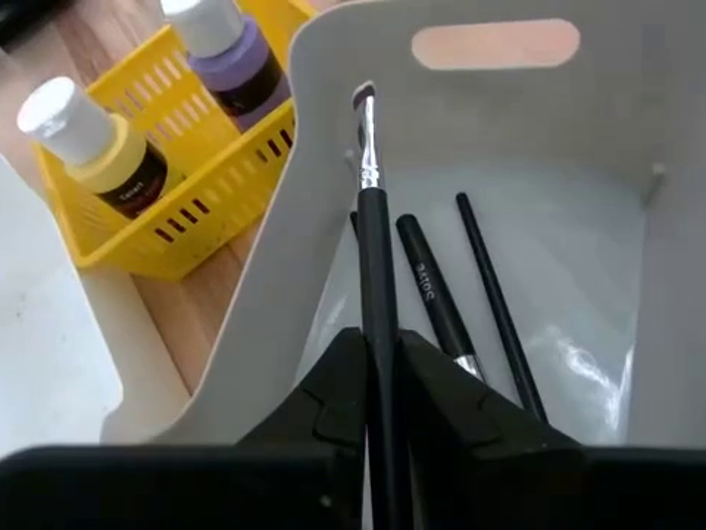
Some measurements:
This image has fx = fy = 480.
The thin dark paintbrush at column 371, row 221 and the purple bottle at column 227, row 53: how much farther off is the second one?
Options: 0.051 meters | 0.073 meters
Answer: 0.073 meters
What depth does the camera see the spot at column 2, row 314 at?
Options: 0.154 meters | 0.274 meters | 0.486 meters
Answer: 0.274 meters
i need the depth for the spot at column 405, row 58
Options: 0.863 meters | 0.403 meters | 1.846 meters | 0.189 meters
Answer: 0.189 meters
